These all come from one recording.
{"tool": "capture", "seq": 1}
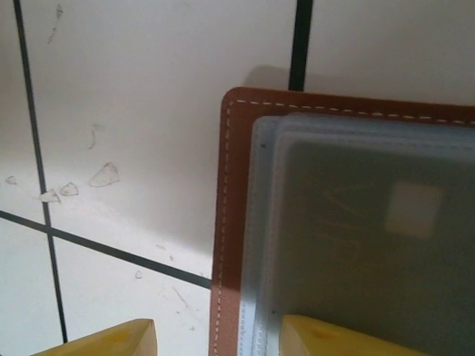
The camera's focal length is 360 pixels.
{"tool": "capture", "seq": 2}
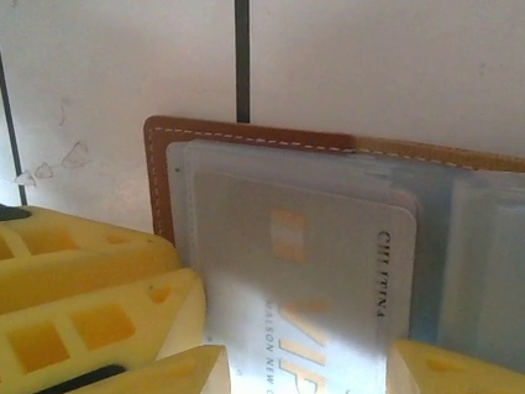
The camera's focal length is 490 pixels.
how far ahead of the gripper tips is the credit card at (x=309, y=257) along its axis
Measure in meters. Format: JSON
{"answer_m": 0.011}

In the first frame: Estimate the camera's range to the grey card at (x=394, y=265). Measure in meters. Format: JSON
{"answer_m": 0.075}

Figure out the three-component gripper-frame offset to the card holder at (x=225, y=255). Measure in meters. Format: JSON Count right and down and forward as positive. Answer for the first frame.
{"right_m": 0.002, "down_m": -0.013, "forward_m": 0.018}

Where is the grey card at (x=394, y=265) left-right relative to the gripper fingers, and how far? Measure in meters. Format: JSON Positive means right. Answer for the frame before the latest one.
{"right_m": 0.036}

